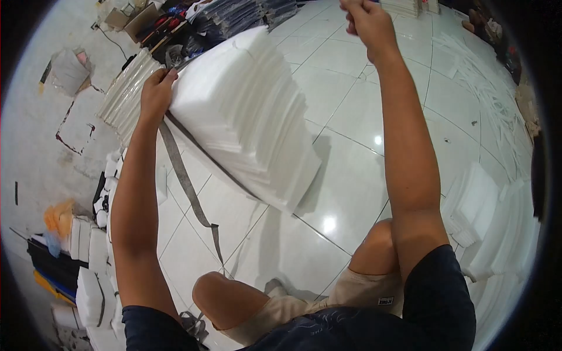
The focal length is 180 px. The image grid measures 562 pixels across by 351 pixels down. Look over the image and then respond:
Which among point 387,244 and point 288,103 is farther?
point 288,103

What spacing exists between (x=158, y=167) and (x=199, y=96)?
47.14 inches

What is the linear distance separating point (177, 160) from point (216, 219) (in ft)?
1.629

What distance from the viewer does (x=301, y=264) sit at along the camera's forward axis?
2.022ft

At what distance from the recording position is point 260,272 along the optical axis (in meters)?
0.673

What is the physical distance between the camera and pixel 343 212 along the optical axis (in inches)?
25.61

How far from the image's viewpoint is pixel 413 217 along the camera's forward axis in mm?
186

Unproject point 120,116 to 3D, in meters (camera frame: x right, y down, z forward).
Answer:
(-1.244, -0.504, 1.031)

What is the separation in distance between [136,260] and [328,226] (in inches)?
24.80

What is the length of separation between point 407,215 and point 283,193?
36.4 centimetres

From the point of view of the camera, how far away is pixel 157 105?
25.0 cm

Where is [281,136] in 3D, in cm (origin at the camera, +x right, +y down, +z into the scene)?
(2.5, -9.2, 40.3)

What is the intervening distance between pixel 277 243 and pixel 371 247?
18.58 inches

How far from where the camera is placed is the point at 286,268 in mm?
632

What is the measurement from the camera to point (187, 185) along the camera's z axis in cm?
45.9

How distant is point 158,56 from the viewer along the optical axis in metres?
1.377

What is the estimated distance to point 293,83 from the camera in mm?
427

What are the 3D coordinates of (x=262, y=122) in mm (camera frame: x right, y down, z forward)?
(-15, -106, 343)

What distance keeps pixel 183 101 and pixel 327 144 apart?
0.627 m
